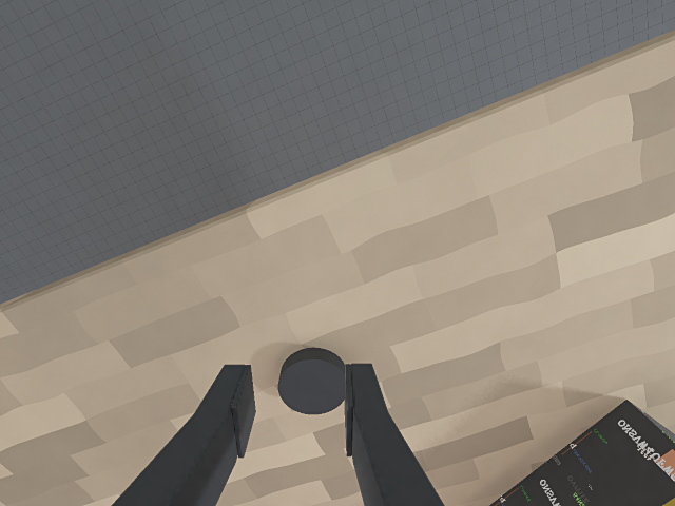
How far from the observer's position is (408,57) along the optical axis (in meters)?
0.713

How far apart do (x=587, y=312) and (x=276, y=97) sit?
28.06 inches

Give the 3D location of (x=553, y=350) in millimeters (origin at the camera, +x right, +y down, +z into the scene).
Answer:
(150, 68, 228)

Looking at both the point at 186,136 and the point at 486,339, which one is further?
the point at 186,136

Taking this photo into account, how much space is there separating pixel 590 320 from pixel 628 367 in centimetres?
5.5

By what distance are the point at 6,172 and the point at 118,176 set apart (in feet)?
0.847

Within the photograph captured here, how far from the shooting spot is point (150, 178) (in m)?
0.788

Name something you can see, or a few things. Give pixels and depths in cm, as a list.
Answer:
- cap (312, 381): 21.6 cm

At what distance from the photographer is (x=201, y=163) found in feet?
2.557

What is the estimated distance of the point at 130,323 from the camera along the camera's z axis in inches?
8.34

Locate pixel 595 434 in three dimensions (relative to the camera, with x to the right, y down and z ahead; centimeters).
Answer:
(19.6, 13.8, 24.9)

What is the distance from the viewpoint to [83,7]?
66.6cm

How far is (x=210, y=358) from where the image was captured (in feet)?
0.732

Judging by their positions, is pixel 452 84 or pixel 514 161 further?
pixel 452 84

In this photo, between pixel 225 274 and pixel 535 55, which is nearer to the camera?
pixel 225 274

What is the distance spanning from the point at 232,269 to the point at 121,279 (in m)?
0.068

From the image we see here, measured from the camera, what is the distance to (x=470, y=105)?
750 mm

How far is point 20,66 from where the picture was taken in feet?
2.296
